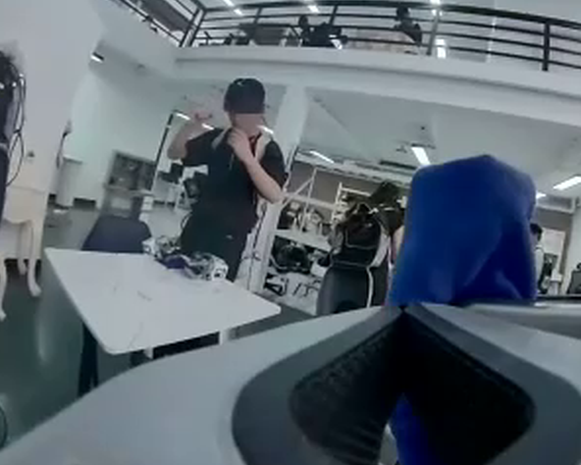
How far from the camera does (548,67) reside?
1.916 m

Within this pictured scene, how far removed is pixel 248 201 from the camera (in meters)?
1.708

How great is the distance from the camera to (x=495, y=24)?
2.198 meters

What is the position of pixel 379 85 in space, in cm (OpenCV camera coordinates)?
(83.5, -149.0, 267.3)

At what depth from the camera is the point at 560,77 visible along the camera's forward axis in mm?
1624

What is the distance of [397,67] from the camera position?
97.70 inches

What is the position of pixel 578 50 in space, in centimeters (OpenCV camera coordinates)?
(293.5, -187.3, 171.5)

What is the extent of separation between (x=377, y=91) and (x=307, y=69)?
95.6 cm

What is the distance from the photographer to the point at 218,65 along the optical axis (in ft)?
12.916

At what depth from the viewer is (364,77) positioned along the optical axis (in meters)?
2.766

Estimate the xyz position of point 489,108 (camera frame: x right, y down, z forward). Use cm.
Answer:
(175.6, -109.3, 209.2)

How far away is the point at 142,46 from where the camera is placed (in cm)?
400.2

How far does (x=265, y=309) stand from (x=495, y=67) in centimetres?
269.6

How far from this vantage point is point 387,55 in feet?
8.300

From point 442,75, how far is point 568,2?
2.320 m
